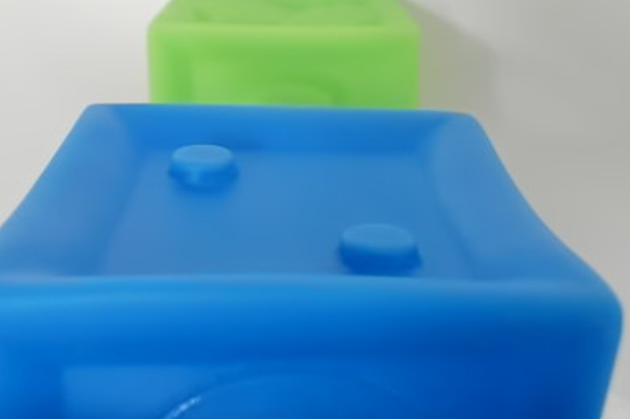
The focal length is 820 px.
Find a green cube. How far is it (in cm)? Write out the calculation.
Pixel: (229, 46)
Edges: (149, 44), (418, 48)
Apparent size = √((418 - 149)² + (48 - 44)²) = 269 px
Physical size ≈ 5.3 cm
Depth = focal length × physical size / apparent size = 820 × 5.3 / 269 = 16.2 cm
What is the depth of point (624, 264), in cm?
23.0
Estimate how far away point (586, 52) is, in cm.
21.3
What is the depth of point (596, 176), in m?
0.222
